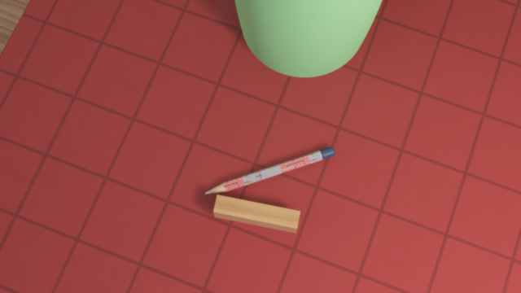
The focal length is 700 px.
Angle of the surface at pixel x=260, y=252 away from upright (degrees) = 90
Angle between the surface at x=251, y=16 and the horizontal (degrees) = 88
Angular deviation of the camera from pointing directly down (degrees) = 17
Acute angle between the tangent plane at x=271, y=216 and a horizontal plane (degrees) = 0
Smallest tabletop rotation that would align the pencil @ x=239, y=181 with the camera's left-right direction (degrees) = 19
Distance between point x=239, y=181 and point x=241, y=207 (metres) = 0.027
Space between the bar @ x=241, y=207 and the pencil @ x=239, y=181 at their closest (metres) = 0.005
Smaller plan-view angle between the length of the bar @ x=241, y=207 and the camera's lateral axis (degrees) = 11
